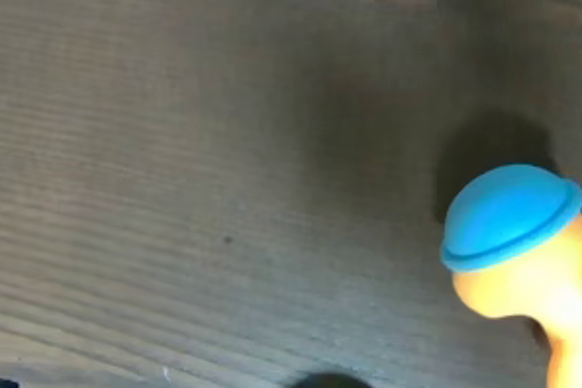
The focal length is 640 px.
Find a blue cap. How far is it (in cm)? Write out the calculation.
Position in the image: (514, 208)
Edges: (443, 243), (569, 180)
Apparent size = sqrt((569 - 443)**2 + (243 - 180)**2) = 141 px
True size ~ 4.8 cm
Depth = focal length * true size / apparent size = 640 * 4.8 / 141 = 21.8 cm
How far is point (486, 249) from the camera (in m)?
0.21
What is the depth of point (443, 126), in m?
0.27
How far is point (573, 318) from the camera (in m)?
0.22
